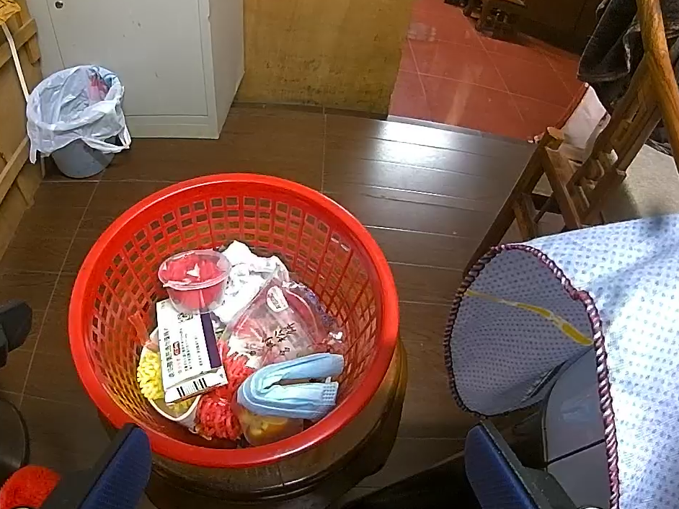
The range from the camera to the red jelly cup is 33.0 cm.
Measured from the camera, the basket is 33.4 cm away.
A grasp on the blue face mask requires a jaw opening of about 3.8 cm.
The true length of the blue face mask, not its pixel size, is 6.2 cm.
